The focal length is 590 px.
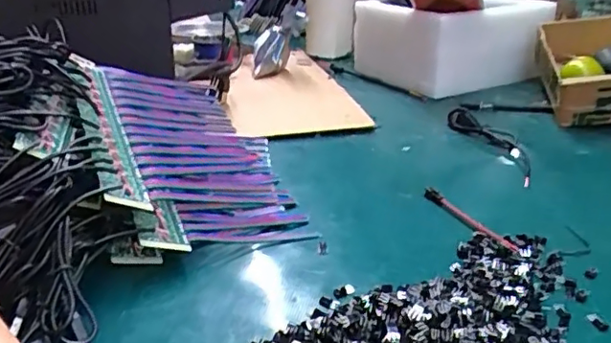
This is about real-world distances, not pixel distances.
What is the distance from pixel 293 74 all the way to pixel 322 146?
0.770 ft

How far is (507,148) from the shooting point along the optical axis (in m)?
0.563

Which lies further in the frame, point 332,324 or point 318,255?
point 318,255

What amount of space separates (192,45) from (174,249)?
44.2 centimetres

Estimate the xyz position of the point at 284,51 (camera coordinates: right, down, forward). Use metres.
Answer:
(-0.027, -0.155, 0.759)

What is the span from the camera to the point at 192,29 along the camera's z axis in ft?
2.890

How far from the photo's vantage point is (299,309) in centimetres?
35.2

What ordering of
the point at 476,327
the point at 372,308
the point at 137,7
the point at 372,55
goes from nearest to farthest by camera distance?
1. the point at 476,327
2. the point at 372,308
3. the point at 137,7
4. the point at 372,55

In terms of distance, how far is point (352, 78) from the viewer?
768 millimetres

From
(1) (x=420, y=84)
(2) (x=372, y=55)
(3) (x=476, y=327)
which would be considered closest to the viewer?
(3) (x=476, y=327)

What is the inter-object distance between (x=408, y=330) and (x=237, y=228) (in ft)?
0.525

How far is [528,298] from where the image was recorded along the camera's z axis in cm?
35.0

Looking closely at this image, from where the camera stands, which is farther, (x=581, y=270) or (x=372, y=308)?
(x=581, y=270)

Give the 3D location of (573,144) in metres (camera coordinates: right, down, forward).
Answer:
(0.266, -0.027, 0.586)

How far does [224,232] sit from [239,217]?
2.8cm

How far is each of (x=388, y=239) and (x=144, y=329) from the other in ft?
0.574

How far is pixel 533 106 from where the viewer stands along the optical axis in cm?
67.8

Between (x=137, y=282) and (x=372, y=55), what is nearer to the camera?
(x=137, y=282)

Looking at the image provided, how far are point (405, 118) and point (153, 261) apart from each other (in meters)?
0.338

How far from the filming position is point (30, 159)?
36.8 centimetres

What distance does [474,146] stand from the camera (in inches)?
22.95

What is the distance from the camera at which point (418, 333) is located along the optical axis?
0.301 meters

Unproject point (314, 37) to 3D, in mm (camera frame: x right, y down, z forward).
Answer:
(15, -214, 942)
